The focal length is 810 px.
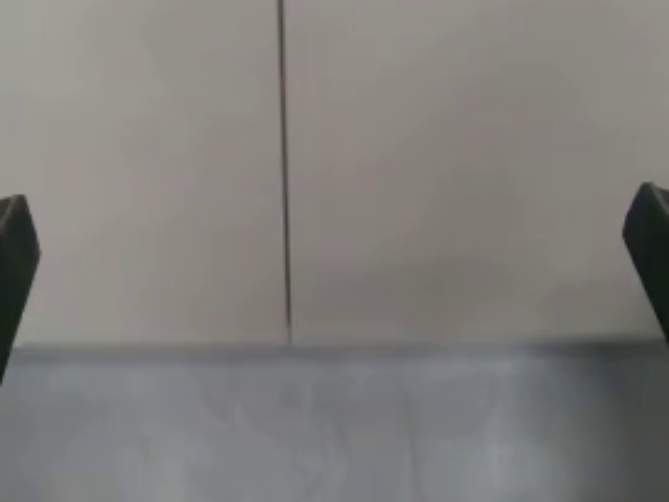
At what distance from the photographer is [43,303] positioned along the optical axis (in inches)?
25.33

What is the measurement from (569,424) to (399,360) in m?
0.173

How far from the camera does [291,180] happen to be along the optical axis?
56.5cm

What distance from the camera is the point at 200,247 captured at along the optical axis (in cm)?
60.9

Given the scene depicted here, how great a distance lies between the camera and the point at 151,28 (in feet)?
1.499

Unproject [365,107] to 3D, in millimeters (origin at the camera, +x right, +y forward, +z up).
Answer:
(18, 519, 92)

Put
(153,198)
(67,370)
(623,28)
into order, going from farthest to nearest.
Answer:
(67,370) → (153,198) → (623,28)

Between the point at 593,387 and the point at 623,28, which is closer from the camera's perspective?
the point at 623,28

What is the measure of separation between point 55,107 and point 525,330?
1.464ft

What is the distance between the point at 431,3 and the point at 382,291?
10.61 inches

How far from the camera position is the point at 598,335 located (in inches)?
29.43

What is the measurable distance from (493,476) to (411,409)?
3.78 inches

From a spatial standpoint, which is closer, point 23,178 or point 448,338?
point 23,178

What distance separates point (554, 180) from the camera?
590mm

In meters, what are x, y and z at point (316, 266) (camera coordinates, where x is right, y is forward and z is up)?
(-0.016, 0.641, -0.012)

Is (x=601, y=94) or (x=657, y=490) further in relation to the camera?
(x=657, y=490)

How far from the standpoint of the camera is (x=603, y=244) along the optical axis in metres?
0.650

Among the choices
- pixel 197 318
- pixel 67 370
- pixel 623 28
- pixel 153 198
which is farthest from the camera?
pixel 67 370

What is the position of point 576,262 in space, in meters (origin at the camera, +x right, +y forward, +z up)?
(0.191, 0.664, -0.008)

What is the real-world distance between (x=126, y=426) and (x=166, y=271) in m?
0.207

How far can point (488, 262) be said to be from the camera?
2.146ft

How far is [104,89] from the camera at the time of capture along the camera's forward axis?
0.487 meters

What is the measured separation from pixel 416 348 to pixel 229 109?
0.404 m
